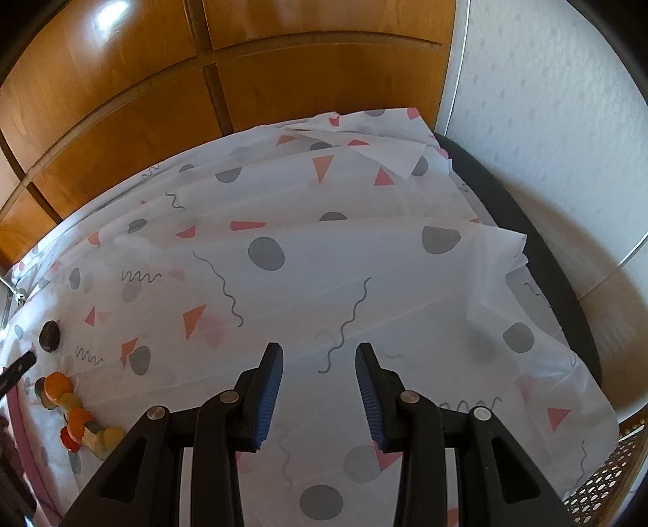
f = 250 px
Comparing how far the spot at (341,416) and the spot at (395,318) are from the camera, the farther is the spot at (395,318).
The distance between the lens and the spot at (278,90) is 27.3 cm.
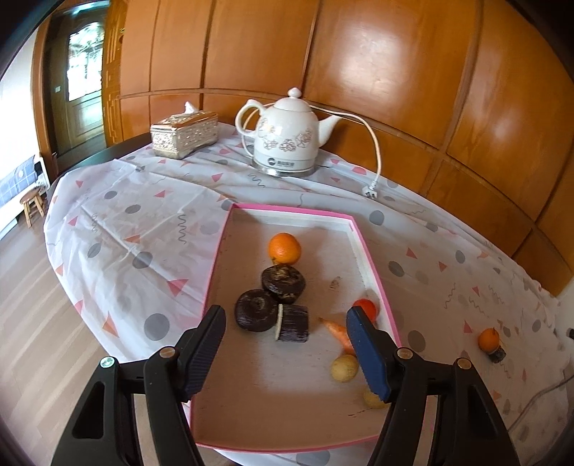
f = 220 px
Comparing how far the spot at (377,235) and the pink tray at (219,262) are from the camera, the farther is the spot at (377,235).
The distance between the lens and the spot at (425,104) is 35.0 cm.
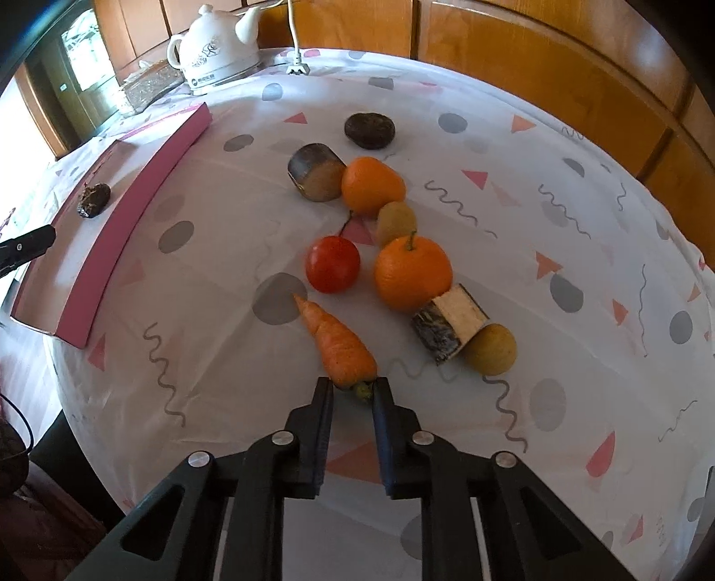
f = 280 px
Comparing how far the yellowish fruit at (489,349) and the kiwi at (395,221) are from the camera, the farther is the kiwi.
The distance between the lens and the small carrot at (339,340) is 12.1 cm.
